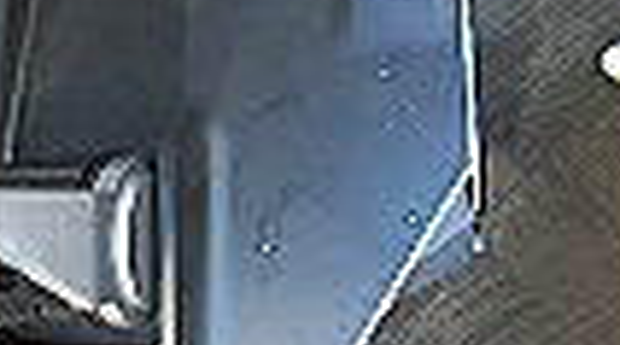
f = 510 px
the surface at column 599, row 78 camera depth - 69.0 cm
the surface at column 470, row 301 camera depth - 68.0 cm
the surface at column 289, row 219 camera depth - 40.7 cm
